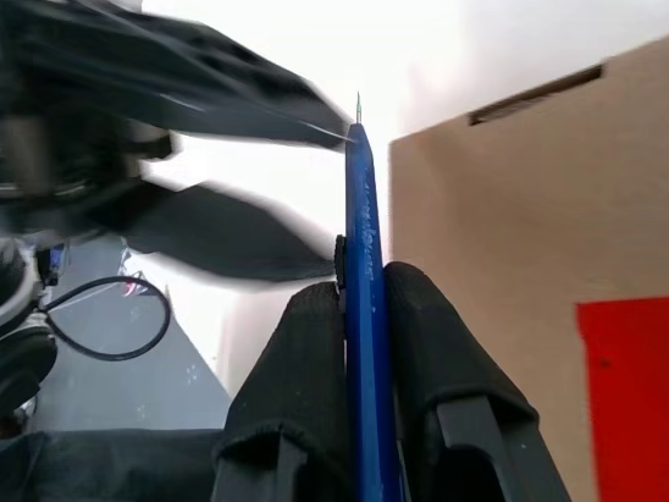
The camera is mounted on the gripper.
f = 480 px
Seen from the camera, pixel column 570, row 364 lies at a depth of 108 mm.
Seen from the camera, pixel column 532, row 259 lies at a depth of 118 mm.
Seen from the camera, pixel column 214, row 335 lies at a depth of 337 mm.
Seen from the camera, pixel column 501, row 106 lies at a depth of 134 mm.
Seen from the camera, pixel column 354, row 408 lies at a depth of 66 mm.
Seen from the camera, pixel column 636, row 244 lies at a depth of 101 mm.
Taking depth into account, pixel column 532, row 259 and pixel column 460, row 240 are 21 mm apart.
